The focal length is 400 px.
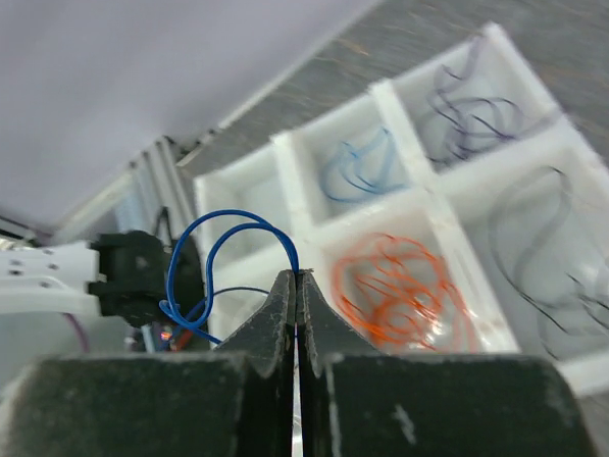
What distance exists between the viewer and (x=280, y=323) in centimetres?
8.9

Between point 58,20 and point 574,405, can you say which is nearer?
point 574,405

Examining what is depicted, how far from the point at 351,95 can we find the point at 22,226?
591mm

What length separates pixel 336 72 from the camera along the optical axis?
0.56m

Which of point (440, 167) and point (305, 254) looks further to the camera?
point (440, 167)

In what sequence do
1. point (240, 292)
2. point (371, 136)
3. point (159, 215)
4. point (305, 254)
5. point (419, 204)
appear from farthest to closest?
point (159, 215), point (371, 136), point (240, 292), point (305, 254), point (419, 204)

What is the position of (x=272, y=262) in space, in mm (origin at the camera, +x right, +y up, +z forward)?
(-31, -33, 390)

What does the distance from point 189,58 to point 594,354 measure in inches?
23.74

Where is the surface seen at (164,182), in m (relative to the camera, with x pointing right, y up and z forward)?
(-0.222, 0.074, 0.630)

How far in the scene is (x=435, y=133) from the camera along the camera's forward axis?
45.3 centimetres

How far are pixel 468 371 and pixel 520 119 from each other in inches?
16.53

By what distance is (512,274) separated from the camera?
36.1cm

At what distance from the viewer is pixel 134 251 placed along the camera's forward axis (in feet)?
1.33

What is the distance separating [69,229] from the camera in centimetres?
69.7

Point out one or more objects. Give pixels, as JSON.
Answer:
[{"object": "looped blue cable", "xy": [208, 260]}, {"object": "orange cables", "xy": [400, 293]}]

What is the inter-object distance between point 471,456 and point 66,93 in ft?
2.19

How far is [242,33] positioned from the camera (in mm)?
597

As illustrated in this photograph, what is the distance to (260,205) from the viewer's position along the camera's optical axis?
1.720ft
